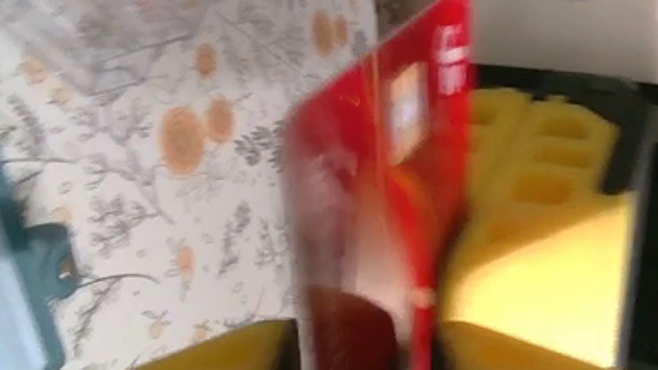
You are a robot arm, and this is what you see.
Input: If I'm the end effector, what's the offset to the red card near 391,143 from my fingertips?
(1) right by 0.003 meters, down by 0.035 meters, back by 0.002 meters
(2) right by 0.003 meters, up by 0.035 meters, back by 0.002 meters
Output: (2) right by 0.003 meters, up by 0.035 meters, back by 0.002 meters
